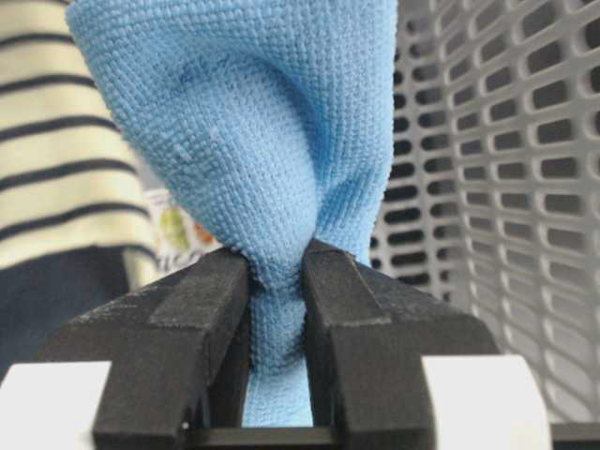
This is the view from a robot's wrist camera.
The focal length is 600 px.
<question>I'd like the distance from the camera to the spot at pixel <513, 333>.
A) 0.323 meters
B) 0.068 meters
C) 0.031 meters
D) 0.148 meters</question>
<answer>A</answer>
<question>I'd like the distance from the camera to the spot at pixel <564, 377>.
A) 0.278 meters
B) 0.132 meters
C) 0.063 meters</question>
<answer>A</answer>
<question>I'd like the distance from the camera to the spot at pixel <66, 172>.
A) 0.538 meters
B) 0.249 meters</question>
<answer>B</answer>
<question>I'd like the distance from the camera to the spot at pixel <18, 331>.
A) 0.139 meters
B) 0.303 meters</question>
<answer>B</answer>
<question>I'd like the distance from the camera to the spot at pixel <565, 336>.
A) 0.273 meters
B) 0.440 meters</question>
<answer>A</answer>
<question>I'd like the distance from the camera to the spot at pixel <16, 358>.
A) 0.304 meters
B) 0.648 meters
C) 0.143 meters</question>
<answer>A</answer>
